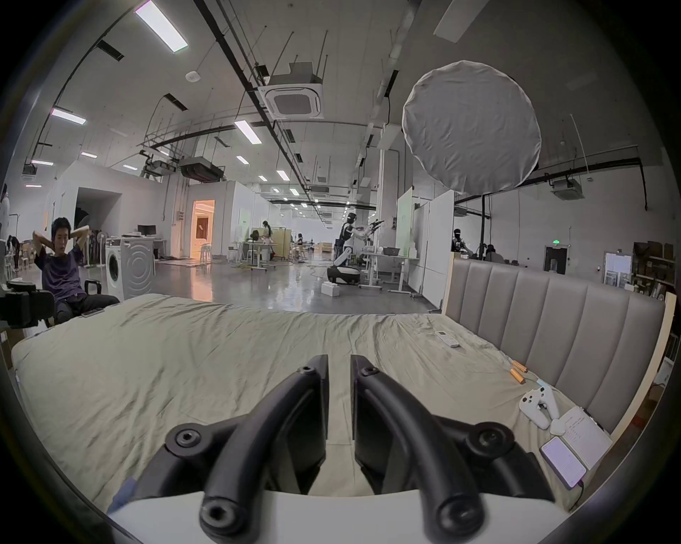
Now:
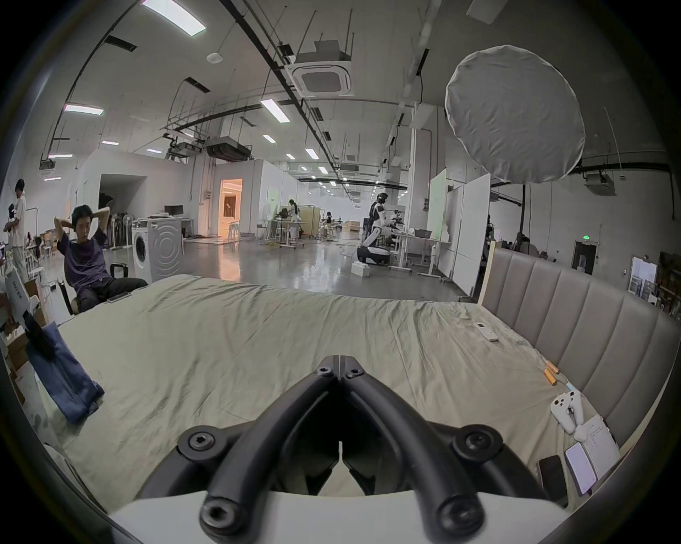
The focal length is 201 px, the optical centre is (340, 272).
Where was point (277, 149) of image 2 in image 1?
[250, 171]
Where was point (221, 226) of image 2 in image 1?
[193, 247]
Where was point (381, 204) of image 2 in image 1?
[350, 224]
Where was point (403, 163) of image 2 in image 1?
[372, 183]
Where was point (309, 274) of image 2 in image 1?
[282, 296]
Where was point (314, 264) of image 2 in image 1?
[287, 286]
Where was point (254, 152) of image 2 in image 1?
[227, 173]
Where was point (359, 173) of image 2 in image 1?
[330, 194]
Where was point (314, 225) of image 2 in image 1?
[285, 246]
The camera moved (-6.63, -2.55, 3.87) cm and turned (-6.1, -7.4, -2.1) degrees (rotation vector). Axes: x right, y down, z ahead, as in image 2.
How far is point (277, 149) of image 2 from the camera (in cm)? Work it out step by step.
Same point in image 1: (250, 171)
Lens distortion: too large to triangulate
Estimated depth ~ 670.8 cm
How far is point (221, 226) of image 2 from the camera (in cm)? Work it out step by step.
Same point in image 1: (193, 247)
Lens distortion: too large to triangulate
Estimated depth ~ 659.7 cm
